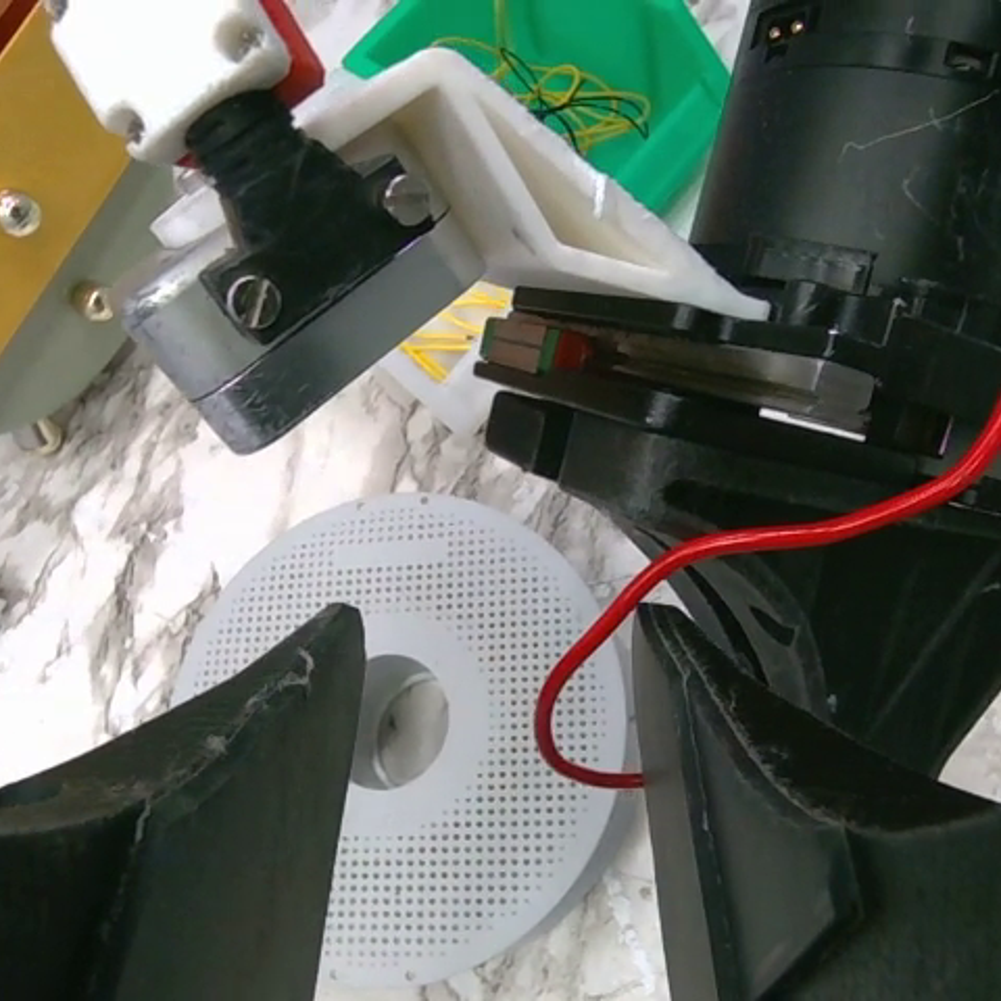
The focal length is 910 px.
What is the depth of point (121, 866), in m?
0.061
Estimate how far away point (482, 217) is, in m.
0.108
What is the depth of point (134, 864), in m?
0.063
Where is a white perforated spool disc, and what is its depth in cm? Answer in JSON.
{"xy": [480, 845], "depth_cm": 34.4}
